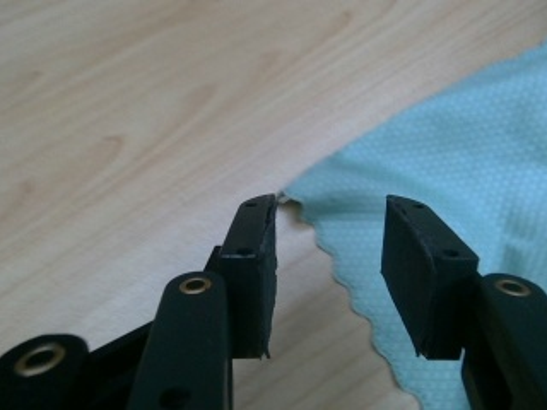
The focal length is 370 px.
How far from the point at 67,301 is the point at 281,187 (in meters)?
0.093

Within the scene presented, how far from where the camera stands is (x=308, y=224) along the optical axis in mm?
147

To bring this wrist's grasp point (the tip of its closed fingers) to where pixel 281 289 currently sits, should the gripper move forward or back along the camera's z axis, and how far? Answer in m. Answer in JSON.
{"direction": "forward", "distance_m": 0.026}

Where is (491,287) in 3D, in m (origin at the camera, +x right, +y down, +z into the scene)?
(0.040, 0.015, 0.065)

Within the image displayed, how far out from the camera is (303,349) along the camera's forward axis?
0.128 m

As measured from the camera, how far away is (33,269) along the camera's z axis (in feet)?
0.490

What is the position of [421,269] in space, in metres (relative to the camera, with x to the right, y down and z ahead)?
(0.031, 0.013, 0.076)

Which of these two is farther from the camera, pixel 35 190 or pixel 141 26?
pixel 141 26

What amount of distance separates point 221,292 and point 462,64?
0.170 metres

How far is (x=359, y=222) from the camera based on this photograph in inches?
5.37

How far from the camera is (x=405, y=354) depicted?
0.124m

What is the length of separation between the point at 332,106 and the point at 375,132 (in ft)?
0.079

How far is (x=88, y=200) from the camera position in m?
0.160

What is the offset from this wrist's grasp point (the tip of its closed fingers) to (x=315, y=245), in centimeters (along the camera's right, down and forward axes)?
(0.0, 0.9, 3.2)

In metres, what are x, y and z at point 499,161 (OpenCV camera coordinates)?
(0.096, -0.019, 0.152)

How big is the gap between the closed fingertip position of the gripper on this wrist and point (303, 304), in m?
0.038

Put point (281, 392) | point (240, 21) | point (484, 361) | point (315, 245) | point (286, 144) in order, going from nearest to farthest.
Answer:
point (484, 361), point (281, 392), point (315, 245), point (286, 144), point (240, 21)

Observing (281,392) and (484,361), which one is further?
(281,392)

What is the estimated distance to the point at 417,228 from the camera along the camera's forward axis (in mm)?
81

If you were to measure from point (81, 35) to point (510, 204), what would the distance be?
22.7 centimetres

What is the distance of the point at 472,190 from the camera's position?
0.147m

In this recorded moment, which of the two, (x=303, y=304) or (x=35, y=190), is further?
(x=35, y=190)

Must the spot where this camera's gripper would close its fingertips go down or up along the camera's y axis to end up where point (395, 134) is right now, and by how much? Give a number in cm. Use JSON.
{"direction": "up", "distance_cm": 3.7}

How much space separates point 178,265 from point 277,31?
0.426ft

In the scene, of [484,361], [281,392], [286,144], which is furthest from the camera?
[286,144]

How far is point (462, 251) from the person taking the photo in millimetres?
71

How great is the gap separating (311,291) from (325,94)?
92 mm
